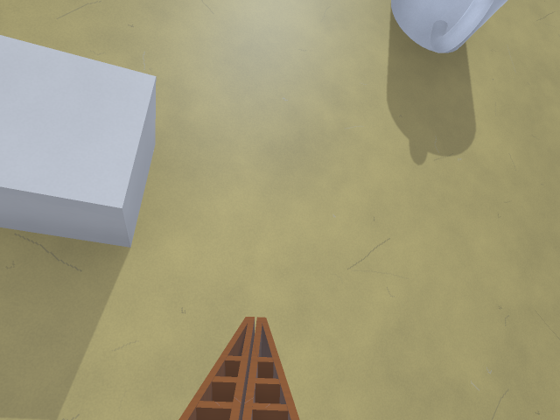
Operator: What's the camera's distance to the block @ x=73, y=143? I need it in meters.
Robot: About 0.125 m from the camera.
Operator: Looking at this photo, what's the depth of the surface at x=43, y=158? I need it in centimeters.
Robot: I'd estimate 12.1 cm.
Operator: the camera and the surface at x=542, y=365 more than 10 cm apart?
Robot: Yes.
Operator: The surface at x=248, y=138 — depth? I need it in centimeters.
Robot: Maybe 20.8 cm.
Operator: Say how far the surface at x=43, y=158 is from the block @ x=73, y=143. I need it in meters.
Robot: ~0.010 m
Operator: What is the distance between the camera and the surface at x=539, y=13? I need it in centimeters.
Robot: That's 34.1 cm.
